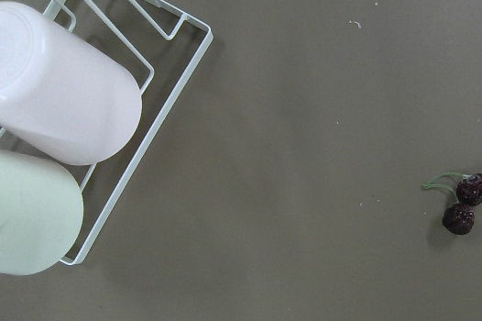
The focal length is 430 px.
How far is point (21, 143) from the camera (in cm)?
35.6
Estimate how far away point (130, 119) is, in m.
0.272
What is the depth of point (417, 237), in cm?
36.5
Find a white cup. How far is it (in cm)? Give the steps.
Position in the image: (71, 102)
Edge pixels: (22, 139), (84, 40)
Span in pixels = √((84 − 22)² + (139 − 40)²) = 117 px
Real span ≈ 6.4 cm
Distance from the camera = focal length × real span / span in pixels = 430 × 6.4 / 117 = 23.5 cm
